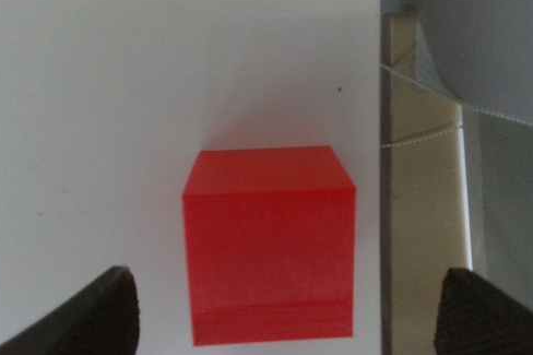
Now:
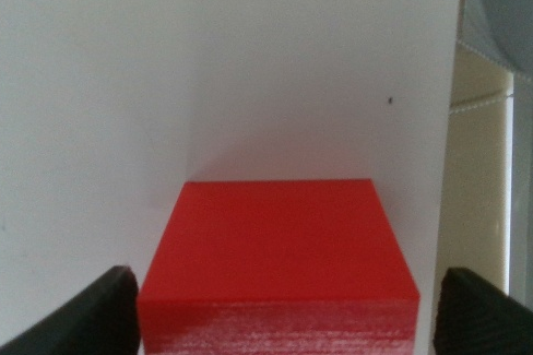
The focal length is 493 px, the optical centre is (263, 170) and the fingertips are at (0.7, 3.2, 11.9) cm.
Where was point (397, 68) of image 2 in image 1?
[342, 68]
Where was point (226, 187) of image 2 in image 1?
[229, 153]
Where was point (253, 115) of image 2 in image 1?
[246, 103]
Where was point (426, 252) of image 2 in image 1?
[370, 198]
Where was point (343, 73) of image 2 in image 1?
[306, 72]
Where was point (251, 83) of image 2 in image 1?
[244, 81]
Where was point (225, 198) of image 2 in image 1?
[229, 158]
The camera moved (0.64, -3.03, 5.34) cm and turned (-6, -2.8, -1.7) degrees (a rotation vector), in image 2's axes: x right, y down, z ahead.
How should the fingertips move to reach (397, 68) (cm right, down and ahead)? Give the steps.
In image 1: (342, 68)
Lens distortion: small
With the camera's turn undone = (342, 68) rotated by (6, 2.8, 1.7) degrees = (373, 14)
Parallax in y = 14 - 68 = -54 px
Pixels from centre = 14 - 170 = -156 px
Depth = (focal length × move down - pixels from centre × move ahead) / parallax = (493 × (-3.03) - (-156) × 5.34) / (-54) = (-1493.79 - (-833.04)) / (-54) = -660.75 / (-54) = 12.2 cm
Right of the camera = (x - centre x) × depth / focal length = (397 - 263) × 12.2 / 493 = 3.3 cm
Down from the camera = (y - centre y) × depth / focal length = (68 - 170) × 12.2 / 493 = -2.5 cm
From the fingertips = (right, down, depth) - fingertips = (3.3, -2.5, 12.2) - (0.7, 3.2, 11.9) = (2.6, -5.7, 0.3) cm
Would the fingertips close on that exact spot? no
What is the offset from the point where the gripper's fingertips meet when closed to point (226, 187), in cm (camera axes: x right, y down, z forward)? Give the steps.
In image 1: (229, 153)
Lens distortion: small
With the camera's turn undone = (229, 153) rotated by (6, 2.8, 1.7) degrees = (254, 100)
Parallax in y = 100 - 187 = -87 px
Pixels from centre = 100 - 170 = -70 px
Depth = (focal length × move down - pixels from centre × move ahead) / parallax = (493 × (-3.03) - (-70) × 5.34) / (-87) = (-1493.79 - (-373.8)) / (-87) = -1119.99 / (-87) = 12.9 cm
Right of the camera = (x - centre x) × depth / focal length = (226 - 263) × 12.9 / 493 = -1.0 cm
Down from the camera = (y - centre y) × depth / focal length = (187 - 170) × 12.9 / 493 = 0.4 cm
From the fingertips = (right, down, depth) - fingertips = (-1.0, 0.4, 12.9) - (0.7, 3.2, 11.9) = (-1.7, -2.8, 1.0) cm
Would the fingertips close on that exact spot? no
